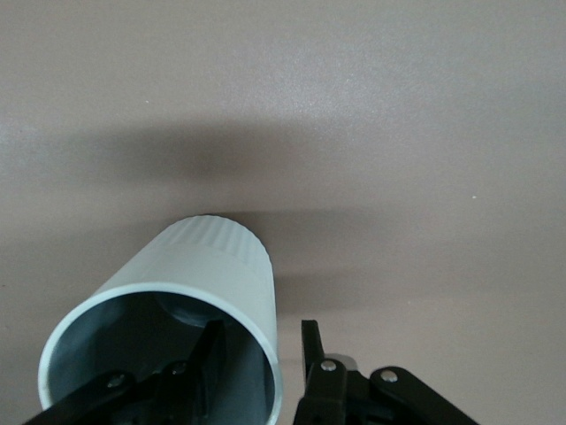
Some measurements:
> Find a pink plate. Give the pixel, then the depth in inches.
There isn't a pink plate in this view.
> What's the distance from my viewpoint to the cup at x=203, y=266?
It's 5.4 inches away.
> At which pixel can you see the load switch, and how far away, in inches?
I don't see any load switch in this image.
